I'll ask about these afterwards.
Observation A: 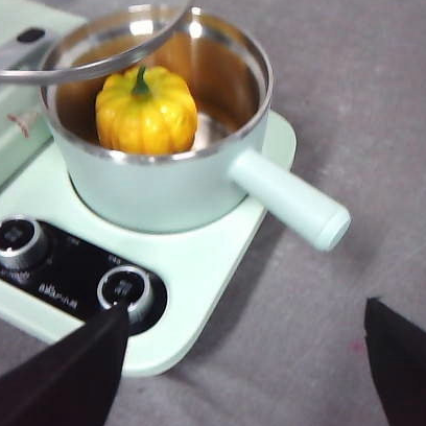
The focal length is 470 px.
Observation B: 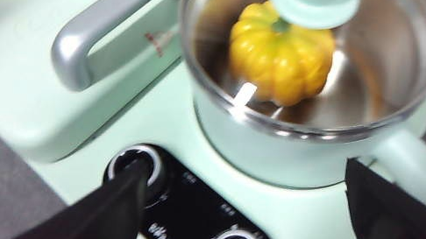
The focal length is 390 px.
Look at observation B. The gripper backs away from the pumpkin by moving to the left.
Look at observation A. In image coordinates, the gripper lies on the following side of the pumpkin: right.
